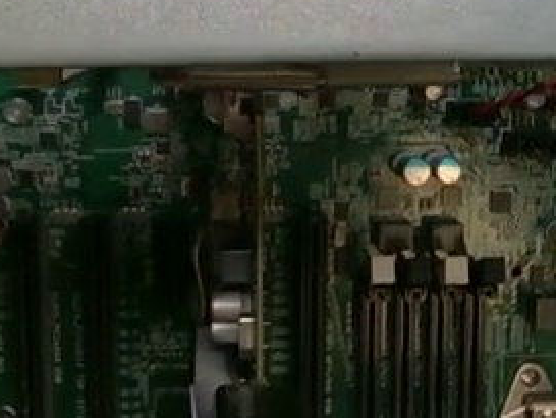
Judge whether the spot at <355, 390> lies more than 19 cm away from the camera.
Yes
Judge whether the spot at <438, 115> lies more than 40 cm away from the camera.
No
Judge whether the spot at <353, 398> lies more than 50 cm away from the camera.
No
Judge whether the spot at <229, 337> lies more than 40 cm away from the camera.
No
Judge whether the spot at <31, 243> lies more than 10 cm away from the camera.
Yes
